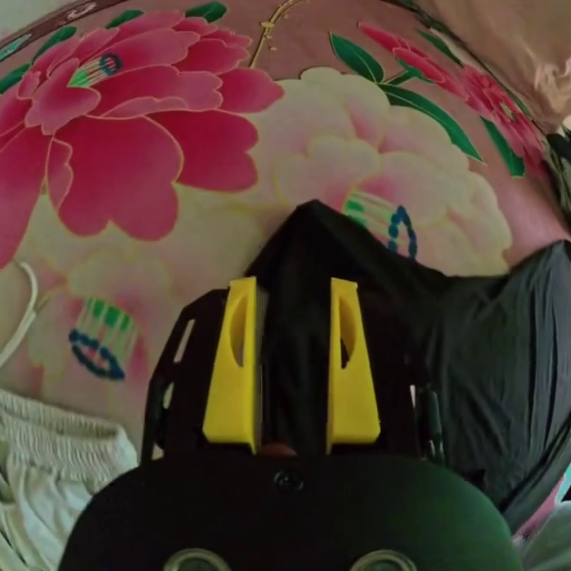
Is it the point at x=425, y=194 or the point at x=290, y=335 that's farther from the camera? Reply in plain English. I'd go with the point at x=425, y=194.
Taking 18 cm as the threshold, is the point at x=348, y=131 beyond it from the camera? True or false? true
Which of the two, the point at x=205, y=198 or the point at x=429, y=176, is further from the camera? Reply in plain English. Probably the point at x=429, y=176.
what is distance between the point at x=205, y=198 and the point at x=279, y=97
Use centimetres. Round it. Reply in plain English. The distance is about 19 cm.
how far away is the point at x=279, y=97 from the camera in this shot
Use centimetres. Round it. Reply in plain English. It's about 29 cm away.
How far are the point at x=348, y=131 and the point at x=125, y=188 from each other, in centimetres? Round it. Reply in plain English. Best guess: 28 cm.
